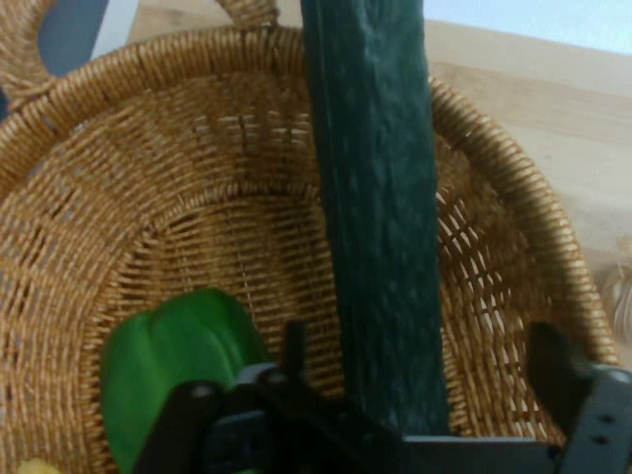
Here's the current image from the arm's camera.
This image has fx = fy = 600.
Distance of the point at (212, 341) from the lens? In inches, please. Roughly is fine. -> 9
Distance of the point at (480, 284) from the lens? In inches, please. Roughly is fine. -> 10
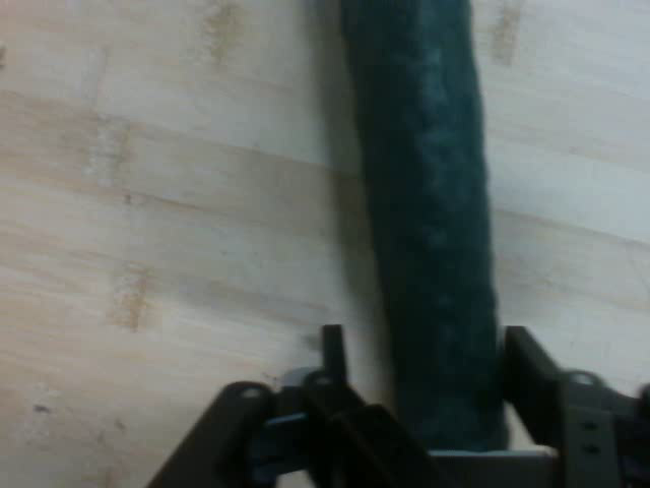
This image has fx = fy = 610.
Distance of the point at (497, 165) from the lens? In inches, please. Roughly is fine. -> 8
Distance of the point at (556, 154) from the lens? In inches, please. Roughly is fine. -> 8
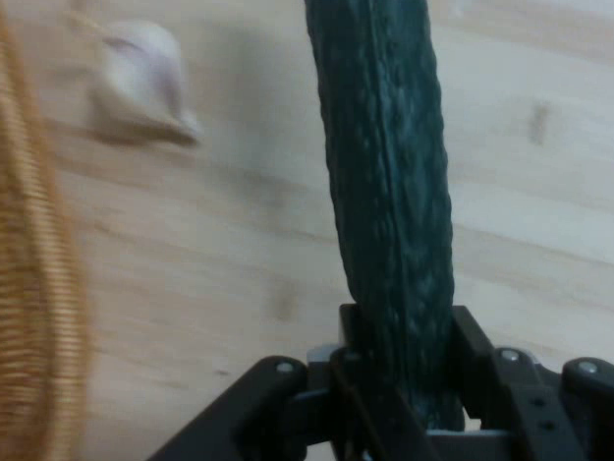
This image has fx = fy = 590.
Distance of the point at (217, 197) from the lens? In inches, please. Roughly is fine. -> 12
Distance of the point at (593, 340) from the lens? In inches, please. Roughly is fine. -> 12
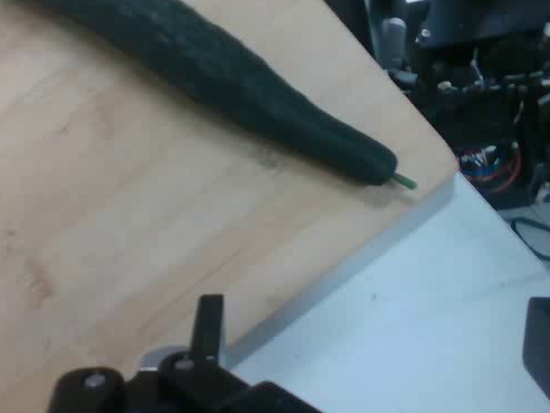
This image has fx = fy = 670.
Distance of the point at (84, 160) from the lens? In inches, please. Roughly is fine. -> 13
Distance of the point at (24, 246) from the lens? In inches, please. Roughly is fine. -> 13
